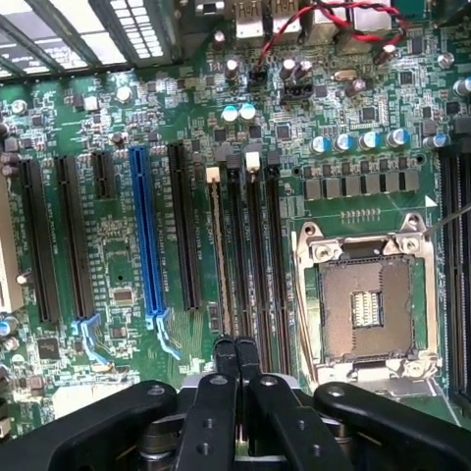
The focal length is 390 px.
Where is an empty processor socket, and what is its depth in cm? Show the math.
Location: (366, 306)
Endpoints: (363, 260), (369, 360)
Size in the image = √((369 − 363)² + (360 − 260)²) = 100 px
True size ≈ 5.7 cm
Distance from the camera = focal length × true size ÷ size in the image = 390 × 5.7 ÷ 100 = 22.2 cm
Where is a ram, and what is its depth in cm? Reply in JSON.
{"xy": [217, 257], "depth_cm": 21.2}
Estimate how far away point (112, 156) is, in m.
0.211
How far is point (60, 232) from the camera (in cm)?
21.5
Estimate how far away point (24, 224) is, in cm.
21.5
